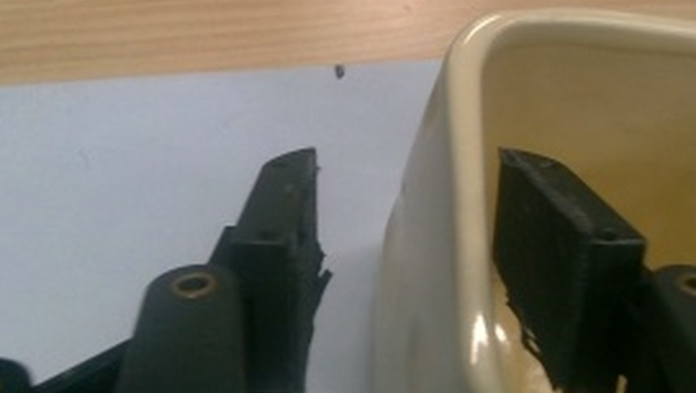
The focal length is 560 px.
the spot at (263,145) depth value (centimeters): 21.3
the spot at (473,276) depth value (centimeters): 7.9
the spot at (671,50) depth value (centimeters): 10.7
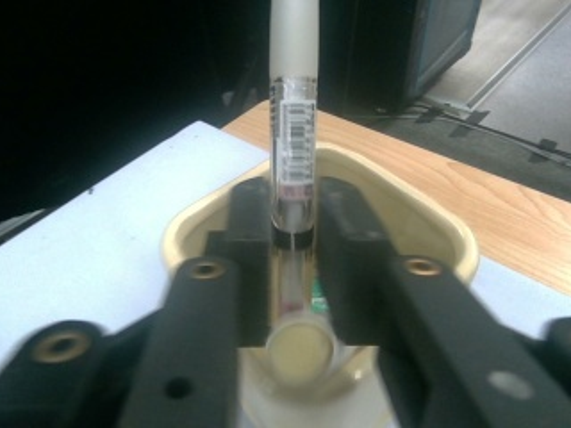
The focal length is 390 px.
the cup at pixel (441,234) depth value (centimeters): 12.9
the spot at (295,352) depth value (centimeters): 9.2
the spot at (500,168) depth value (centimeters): 129.1
